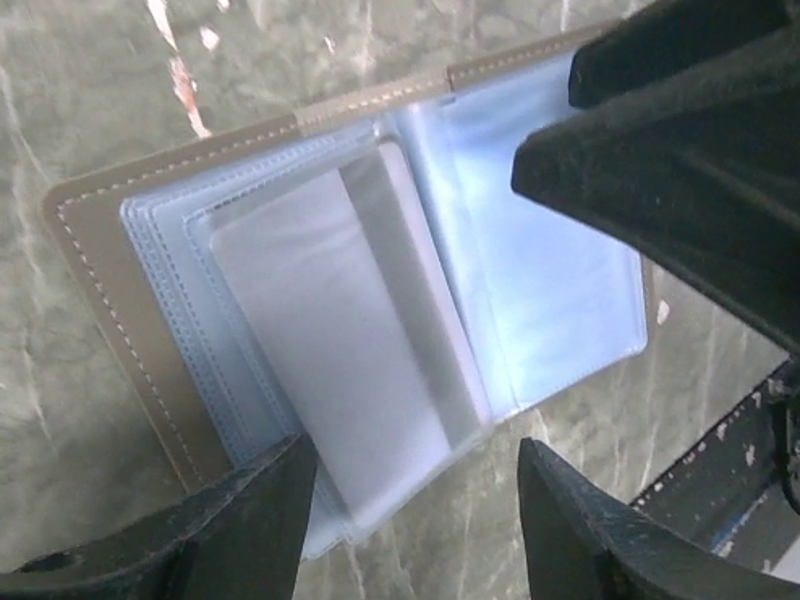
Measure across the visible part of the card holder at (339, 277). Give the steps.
True size ≈ 10.3 cm
Opposite edges: (316, 109), (430, 478)
Size in the image = √((430 − 316)² + (478 − 109)²) = 386 px
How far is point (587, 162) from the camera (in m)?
0.122
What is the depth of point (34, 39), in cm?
11.7
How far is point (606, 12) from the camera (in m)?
0.221
